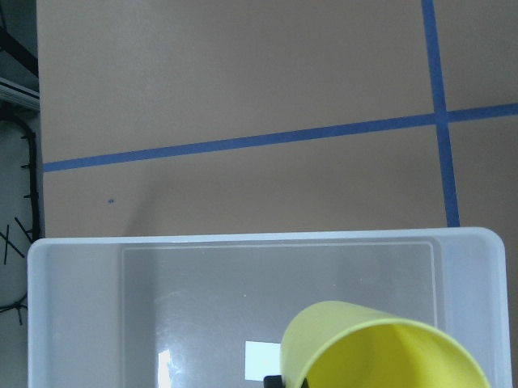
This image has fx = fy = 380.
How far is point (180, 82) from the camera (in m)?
0.38
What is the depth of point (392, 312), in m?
0.32
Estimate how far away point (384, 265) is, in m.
0.33
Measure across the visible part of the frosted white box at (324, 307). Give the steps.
True size ≈ 32.3 cm
Edge pixels: (29, 307), (507, 307)
Apparent size = 507 - 29 = 478 px
